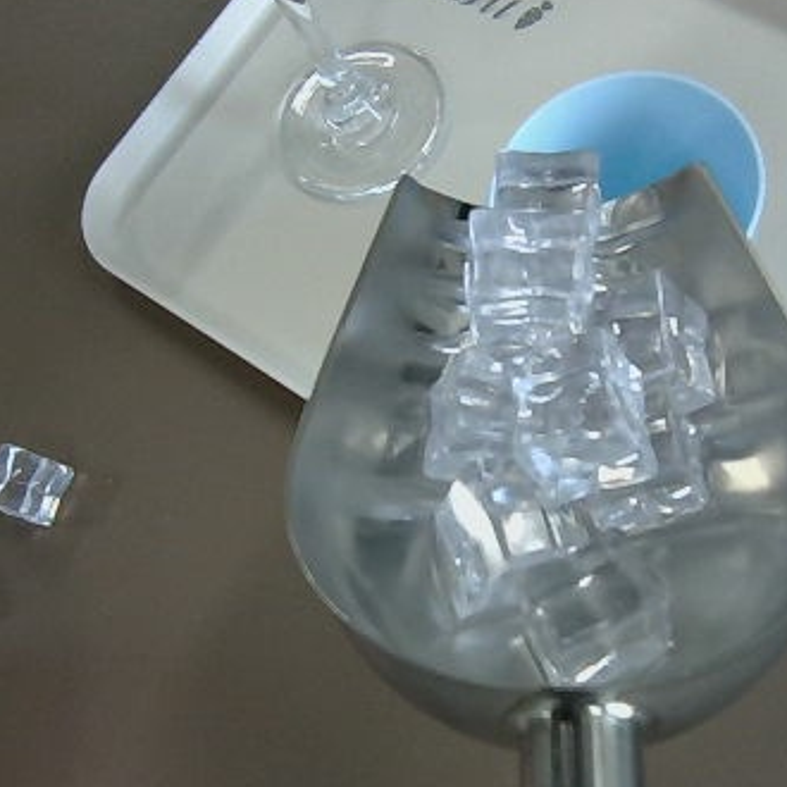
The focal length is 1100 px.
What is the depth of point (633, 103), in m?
0.321
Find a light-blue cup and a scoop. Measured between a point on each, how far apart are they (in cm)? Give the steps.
Light-blue cup: at (676, 137), depth ≈ 32.2 cm
Scoop: at (366, 525), depth ≈ 15.4 cm
Gap in the image plane ≈ 13.0 cm
Depth gap = 32.2 - 15.4 = 16.8 cm
Distance = √(gap in the image plane² + depth gap²) = √(13.0² + 16.8²) = 21.2 cm
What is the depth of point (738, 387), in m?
0.154
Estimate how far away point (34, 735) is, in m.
0.391
